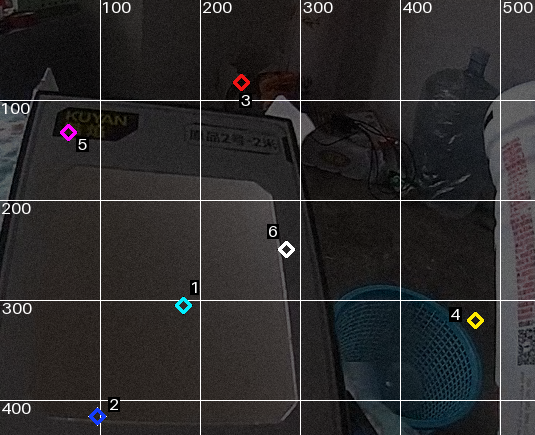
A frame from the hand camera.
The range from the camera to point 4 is 105.7cm.
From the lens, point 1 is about 9.9cm away.
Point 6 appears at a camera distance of 11.7cm.
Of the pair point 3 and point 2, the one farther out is point 3.
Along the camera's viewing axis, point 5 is 11.7cm out.
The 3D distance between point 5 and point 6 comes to 6.4cm.
